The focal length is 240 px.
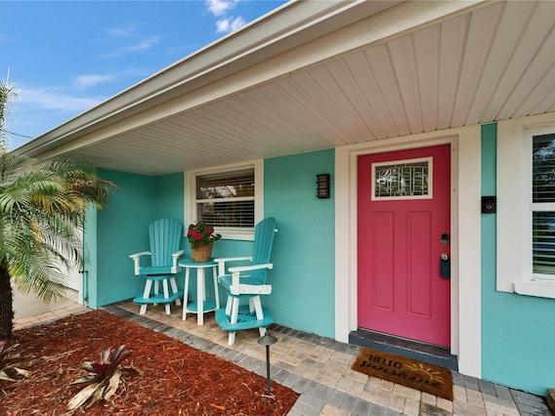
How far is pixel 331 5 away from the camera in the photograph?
108cm

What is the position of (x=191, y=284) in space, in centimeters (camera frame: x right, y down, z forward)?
(-146, 129, 405)

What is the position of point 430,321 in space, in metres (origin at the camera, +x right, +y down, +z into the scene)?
(1.56, 1.16, 2.52)

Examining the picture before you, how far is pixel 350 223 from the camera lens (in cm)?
281

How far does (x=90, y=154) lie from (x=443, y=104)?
3.85 meters

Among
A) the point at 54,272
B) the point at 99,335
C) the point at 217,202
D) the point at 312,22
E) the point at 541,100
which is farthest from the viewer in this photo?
the point at 217,202

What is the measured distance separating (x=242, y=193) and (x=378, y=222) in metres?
1.98

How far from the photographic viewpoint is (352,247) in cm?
283

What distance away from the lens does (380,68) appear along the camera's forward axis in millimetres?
1367

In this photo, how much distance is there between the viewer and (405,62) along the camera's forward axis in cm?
131

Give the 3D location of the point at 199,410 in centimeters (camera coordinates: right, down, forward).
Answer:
(-56, 146, 174)

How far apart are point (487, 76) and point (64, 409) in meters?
3.52

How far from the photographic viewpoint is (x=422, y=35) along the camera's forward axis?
1.11 metres

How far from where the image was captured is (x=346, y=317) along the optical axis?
2758mm

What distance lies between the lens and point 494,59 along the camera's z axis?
4.20 feet

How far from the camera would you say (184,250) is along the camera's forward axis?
416cm

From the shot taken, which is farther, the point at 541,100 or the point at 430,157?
the point at 430,157

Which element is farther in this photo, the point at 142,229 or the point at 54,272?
the point at 142,229

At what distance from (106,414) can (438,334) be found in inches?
116

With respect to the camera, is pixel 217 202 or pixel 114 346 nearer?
pixel 114 346

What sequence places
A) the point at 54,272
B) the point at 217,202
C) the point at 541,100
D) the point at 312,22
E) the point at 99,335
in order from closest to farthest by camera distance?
the point at 312,22, the point at 541,100, the point at 54,272, the point at 99,335, the point at 217,202

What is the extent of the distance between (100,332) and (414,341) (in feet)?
11.9

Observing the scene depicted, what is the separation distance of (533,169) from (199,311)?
12.2 ft
